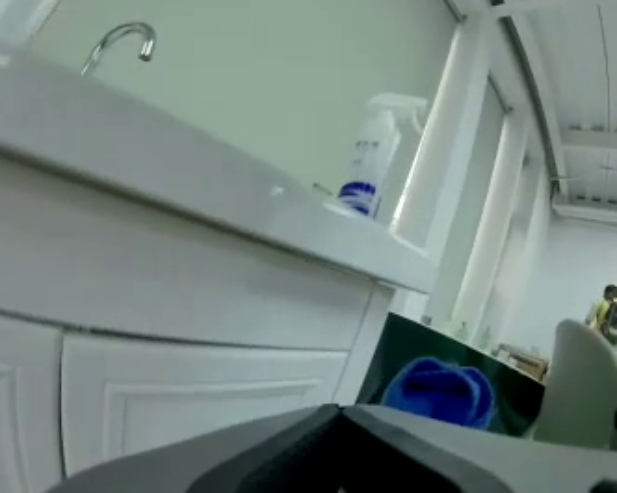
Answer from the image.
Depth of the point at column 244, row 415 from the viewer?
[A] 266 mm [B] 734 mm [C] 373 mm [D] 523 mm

[A] 266 mm

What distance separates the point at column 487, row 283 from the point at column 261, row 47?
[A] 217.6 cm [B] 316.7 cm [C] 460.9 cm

[A] 217.6 cm

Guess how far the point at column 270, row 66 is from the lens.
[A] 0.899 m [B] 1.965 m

[A] 0.899 m

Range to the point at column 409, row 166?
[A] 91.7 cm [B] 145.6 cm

[B] 145.6 cm

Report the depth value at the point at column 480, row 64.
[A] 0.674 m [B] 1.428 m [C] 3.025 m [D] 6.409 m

[B] 1.428 m

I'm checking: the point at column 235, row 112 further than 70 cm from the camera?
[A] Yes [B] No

[A] Yes

